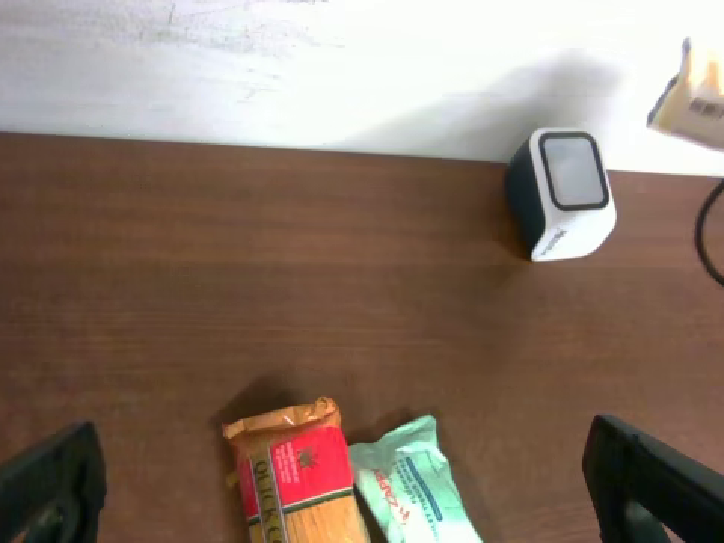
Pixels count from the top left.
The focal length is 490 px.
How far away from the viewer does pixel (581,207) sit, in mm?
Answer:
504 mm.
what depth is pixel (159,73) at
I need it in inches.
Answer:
17.6 in.
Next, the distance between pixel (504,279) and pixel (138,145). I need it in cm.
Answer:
40.8 cm.
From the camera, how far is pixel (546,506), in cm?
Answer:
40.9 cm.
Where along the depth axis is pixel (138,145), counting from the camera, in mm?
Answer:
501 mm.
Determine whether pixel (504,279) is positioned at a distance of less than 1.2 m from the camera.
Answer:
Yep.
